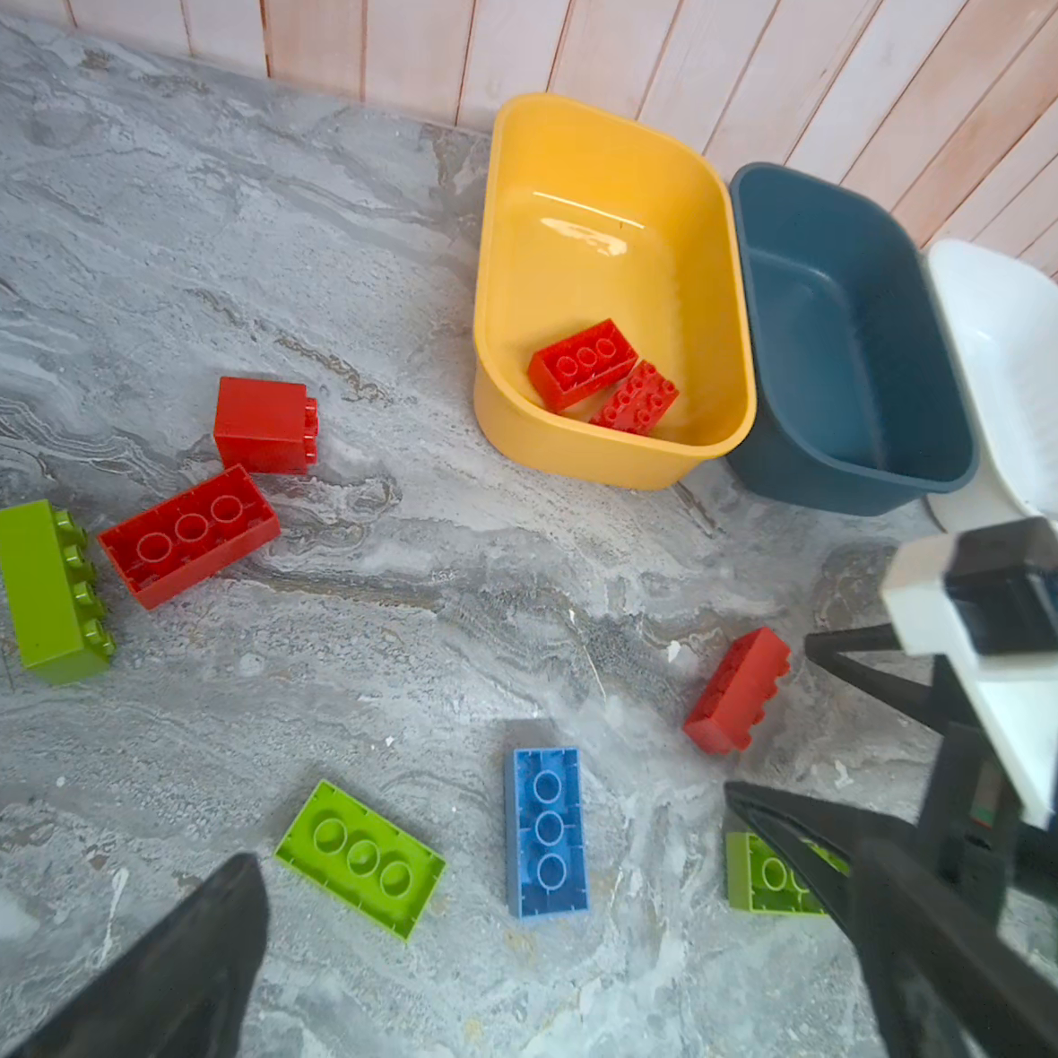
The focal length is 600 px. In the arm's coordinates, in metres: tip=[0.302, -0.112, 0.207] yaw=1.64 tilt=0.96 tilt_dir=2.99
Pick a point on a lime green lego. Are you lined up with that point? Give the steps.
Lime green lego: at (65, 637)
Going straight down, the gripper lands at: (430, 858)
Gap right in the image ≈ -0.146 m
Gap up in the image ≈ 0.070 m
Image right, in the arm's axes = (cos(yaw), sin(yaw)) = (cos(1.64), sin(1.64)) = (-0.069, 0.998)
Image up, in the arm's axes = (-sin(yaw), cos(yaw)) = (-0.998, -0.069)
Move = gap right × image right + gap up × image up = -0.146 × (-0.069, 0.998) + 0.070 × (-0.998, -0.069) = (-0.060, -0.151) m
New position = tip + move = (0.302, -0.112) + (-0.060, -0.151) = (0.242, -0.263) m
Length of the move = √((-0.060)² + (-0.151)²) = 0.162 m
Lined up (within 0.02 m)? 0.162 ≥ 0.02, so no
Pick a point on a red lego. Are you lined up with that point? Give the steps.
Red lego: at (190, 536)
Going straight down, the gripper lands at: (430, 858)
Gap right in the image ≈ -0.120 m
Gap up in the image ≈ 0.123 m
Image right, in the arm's axes = (cos(yaw), sin(yaw)) = (cos(1.64), sin(1.64)) = (-0.069, 0.998)
Image up, in the arm's axes = (-sin(yaw), cos(yaw)) = (-0.998, -0.069)
Move = gap right × image right + gap up × image up = -0.120 × (-0.069, 0.998) + 0.123 × (-0.998, -0.069) = (-0.114, -0.128) m
New position = tip + move = (0.302, -0.112) + (-0.114, -0.128) = (0.188, -0.240) m
Length of the move = √((-0.114)² + (-0.128)²) = 0.171 m
Lined up (within 0.02 m)? 0.171 ≥ 0.02, so no
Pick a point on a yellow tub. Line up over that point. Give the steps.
Yellow tub: at (608, 238)
Going straight down, the gripper lands at: (430, 858)
Gap right in the image ≈ 0.094 m
Gap up in the image ≈ 0.385 m
Image right, in the arm's axes = (cos(yaw), sin(yaw)) = (cos(1.64), sin(1.64)) = (-0.069, 0.998)
Image up, in the arm's axes = (-sin(yaw), cos(yaw)) = (-0.998, -0.069)
Move = gap right × image right + gap up × image up = 0.094 × (-0.069, 0.998) + 0.385 × (-0.998, -0.069) = (-0.391, 0.067) m
New position = tip + move = (0.302, -0.112) + (-0.391, 0.067) = (-0.089, -0.045) m
Length of the move = √((-0.391)² + 0.067²) = 0.397 m
Lined up to begin with (within 0.02 m)? 0.397 ≥ 0.02, so no
